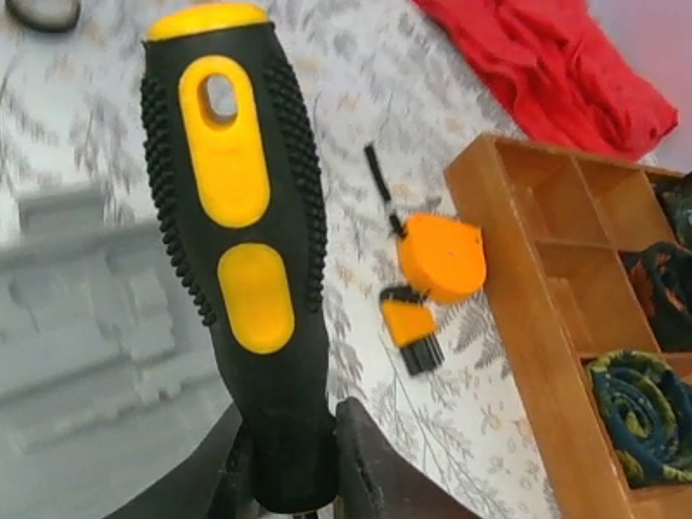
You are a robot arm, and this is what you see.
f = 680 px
(1) For the log: distance between the surface at <123, 367> and the surface at <9, 61>? Give it in meters.
Solution: They're about 0.196 metres apart.
(2) For the log: distance between the surface at <76, 438> and the surface at <519, 319>? Give it in meters.
Solution: They're about 0.284 metres apart.
(3) For the log: distance between the surface at <685, 57> and the surface at <519, 90>? Give it in meters.
Solution: They're about 0.228 metres apart.
(4) What's the range from the camera to the surface at <685, 57>? Give it in meters.
Solution: Looks like 0.722 metres.
(5) What's the camera's distance to the surface at <9, 61>? Give it in meters.
Solution: Estimated at 0.377 metres.
(6) Depth estimate for the surface at <9, 281>, please. Give it in meters.
Solution: About 0.300 metres.
(7) I want the one farther from the camera, the surface at <123, 367> or the surface at <519, 90>.
Solution: The surface at <519, 90>.
